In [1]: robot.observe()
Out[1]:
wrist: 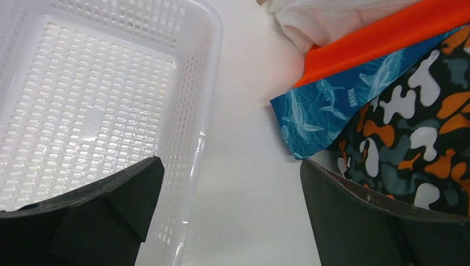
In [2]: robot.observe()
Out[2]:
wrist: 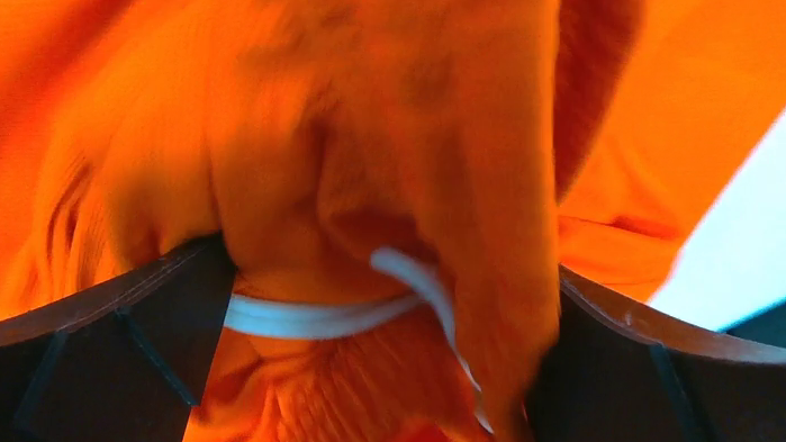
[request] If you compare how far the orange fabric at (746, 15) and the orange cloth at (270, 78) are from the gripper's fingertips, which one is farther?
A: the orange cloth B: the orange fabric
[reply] B
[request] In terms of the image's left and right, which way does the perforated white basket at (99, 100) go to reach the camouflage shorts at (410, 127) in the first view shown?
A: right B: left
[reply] A
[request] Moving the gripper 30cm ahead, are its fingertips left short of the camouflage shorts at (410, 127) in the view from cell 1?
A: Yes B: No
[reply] B
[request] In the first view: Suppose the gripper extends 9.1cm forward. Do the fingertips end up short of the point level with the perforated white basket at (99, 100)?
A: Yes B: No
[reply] A
